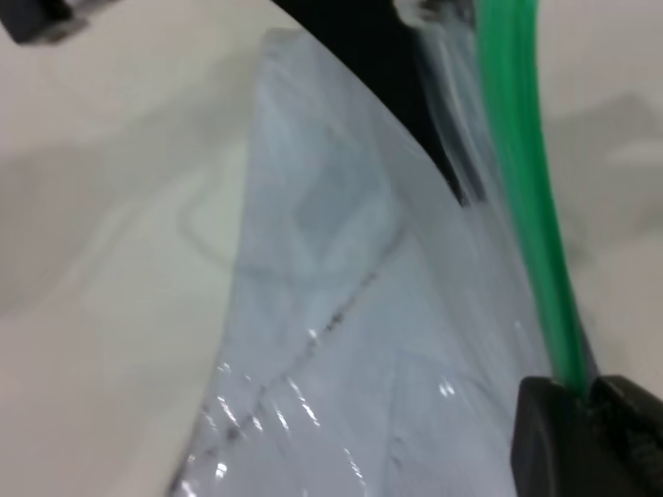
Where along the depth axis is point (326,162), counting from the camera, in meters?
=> 0.329 m
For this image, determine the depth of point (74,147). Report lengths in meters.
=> 0.397 m
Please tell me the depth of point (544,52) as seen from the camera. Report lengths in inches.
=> 11.7 in
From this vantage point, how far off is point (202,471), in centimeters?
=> 29.3 cm
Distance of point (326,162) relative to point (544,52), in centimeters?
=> 11.6 cm
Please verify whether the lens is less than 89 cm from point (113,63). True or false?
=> true
